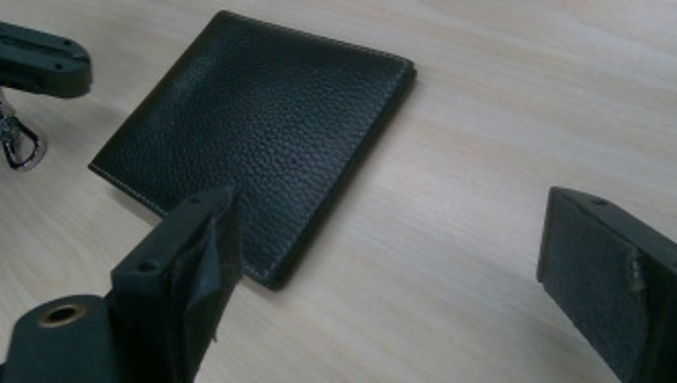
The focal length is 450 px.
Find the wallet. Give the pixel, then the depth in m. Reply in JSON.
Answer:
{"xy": [254, 130], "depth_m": 0.185}

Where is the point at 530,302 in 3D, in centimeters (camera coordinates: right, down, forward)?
(5.5, 3.2, 12.7)

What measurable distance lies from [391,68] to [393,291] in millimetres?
85

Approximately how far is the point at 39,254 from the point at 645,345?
0.248 metres

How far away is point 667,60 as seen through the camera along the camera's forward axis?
0.460ft

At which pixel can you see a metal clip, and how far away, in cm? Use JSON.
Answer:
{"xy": [3, 138], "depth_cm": 27.4}

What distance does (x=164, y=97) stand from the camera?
8.43 inches

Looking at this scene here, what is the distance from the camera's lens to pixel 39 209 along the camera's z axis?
238 millimetres

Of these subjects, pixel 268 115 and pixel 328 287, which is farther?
pixel 268 115

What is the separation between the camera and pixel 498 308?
0.130 m

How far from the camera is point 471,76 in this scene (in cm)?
16.7

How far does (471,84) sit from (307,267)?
0.299 feet

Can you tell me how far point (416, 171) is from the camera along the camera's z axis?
16.0 centimetres

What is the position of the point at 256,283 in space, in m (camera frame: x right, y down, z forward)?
(-0.030, 0.034, 0.165)

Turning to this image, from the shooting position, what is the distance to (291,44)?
0.198 metres

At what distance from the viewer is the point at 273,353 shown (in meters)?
0.151

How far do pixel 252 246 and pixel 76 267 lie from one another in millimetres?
102

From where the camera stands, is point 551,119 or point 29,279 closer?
point 551,119

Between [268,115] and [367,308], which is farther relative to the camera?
[268,115]
